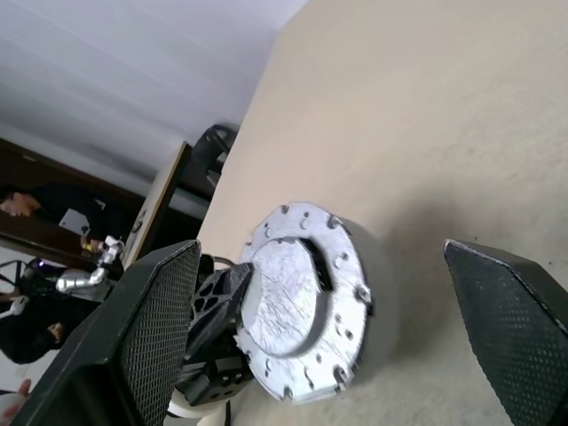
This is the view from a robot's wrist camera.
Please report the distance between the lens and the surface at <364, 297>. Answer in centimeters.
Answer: 12.9 cm
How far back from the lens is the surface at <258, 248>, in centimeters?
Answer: 18.2 cm
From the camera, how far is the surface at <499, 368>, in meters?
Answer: 0.077 m
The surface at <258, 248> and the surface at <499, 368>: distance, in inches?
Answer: 4.8 in
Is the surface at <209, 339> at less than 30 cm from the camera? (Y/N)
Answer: Y
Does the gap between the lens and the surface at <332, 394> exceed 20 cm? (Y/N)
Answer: N
